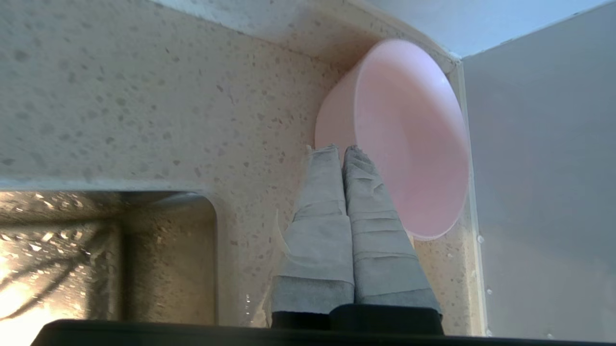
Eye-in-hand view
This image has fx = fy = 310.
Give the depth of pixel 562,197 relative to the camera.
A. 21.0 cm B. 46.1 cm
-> A
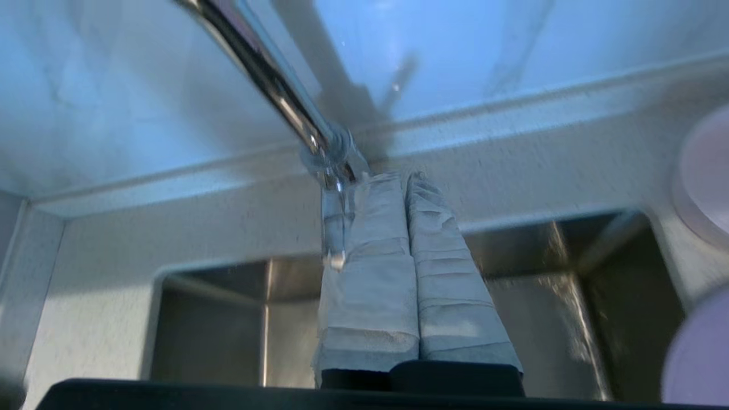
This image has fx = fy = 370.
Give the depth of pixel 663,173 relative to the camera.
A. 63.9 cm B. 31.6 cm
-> B
